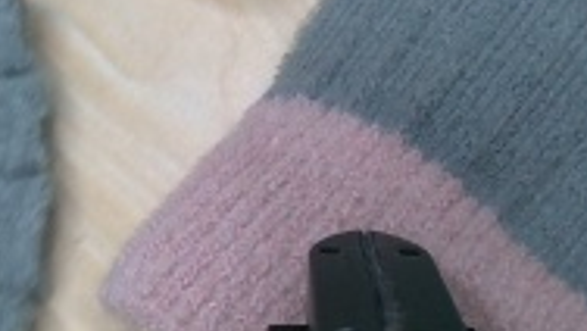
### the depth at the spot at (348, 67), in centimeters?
That's 12.8 centimeters.

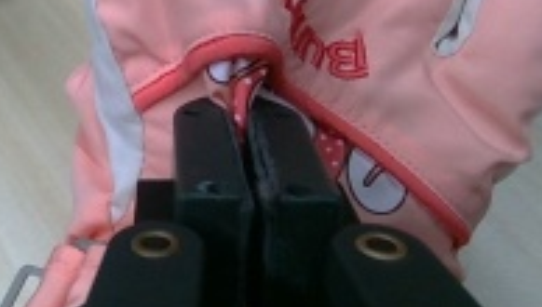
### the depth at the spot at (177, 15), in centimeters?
That's 10.2 centimeters.

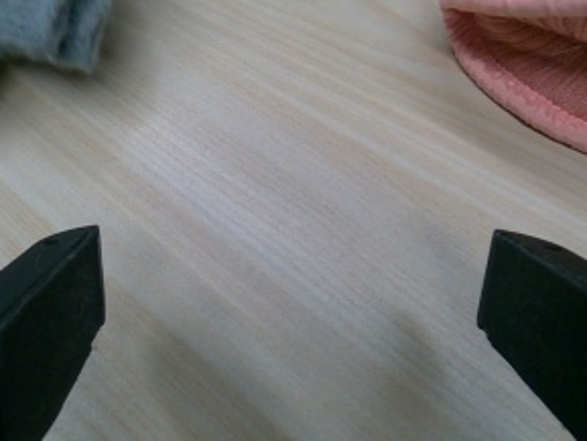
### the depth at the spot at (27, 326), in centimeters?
That's 5.9 centimeters.

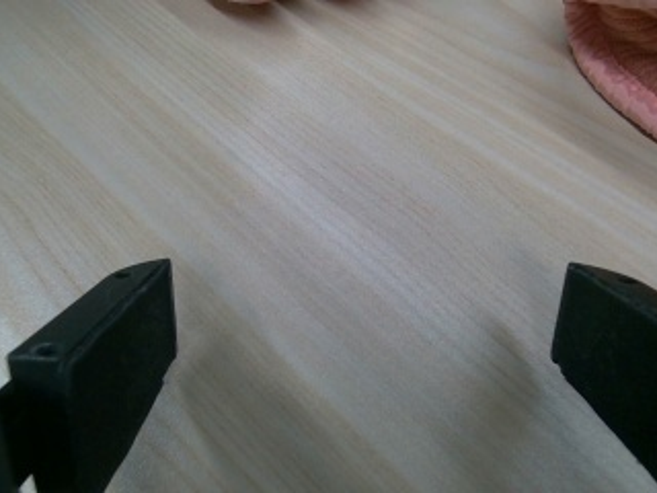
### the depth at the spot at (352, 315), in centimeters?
That's 11.1 centimeters.

